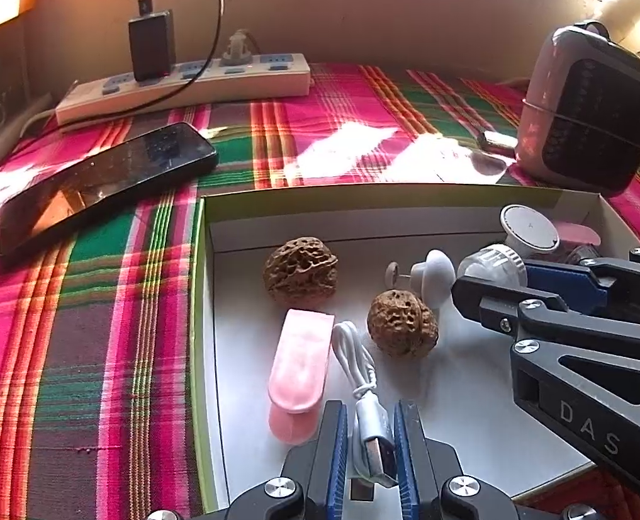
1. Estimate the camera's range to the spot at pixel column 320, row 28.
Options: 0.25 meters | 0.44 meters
0.44 meters
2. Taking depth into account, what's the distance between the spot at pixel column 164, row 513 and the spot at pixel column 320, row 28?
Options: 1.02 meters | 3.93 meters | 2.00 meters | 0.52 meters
0.52 meters
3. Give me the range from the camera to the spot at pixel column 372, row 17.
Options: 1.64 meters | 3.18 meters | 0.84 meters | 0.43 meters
0.43 meters
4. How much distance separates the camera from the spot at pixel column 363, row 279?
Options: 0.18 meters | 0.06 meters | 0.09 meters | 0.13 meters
0.18 meters
